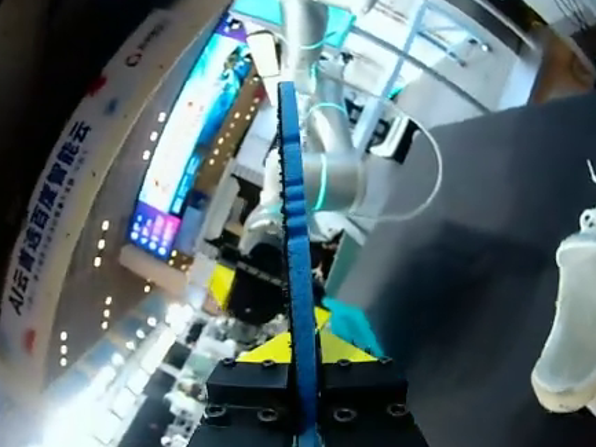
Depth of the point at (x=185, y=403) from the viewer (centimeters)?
Approximately 466.1 cm.
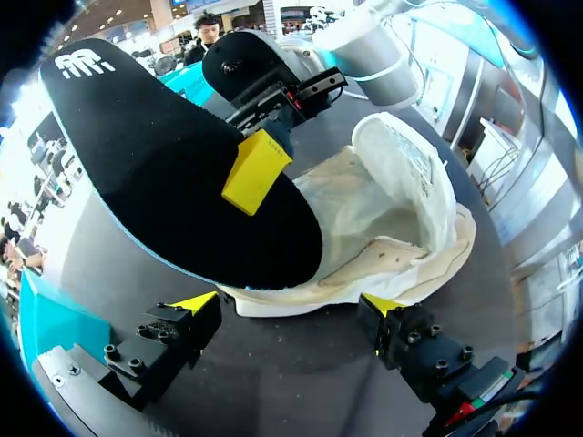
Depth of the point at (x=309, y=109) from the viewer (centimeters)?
Approximately 13.4 cm.
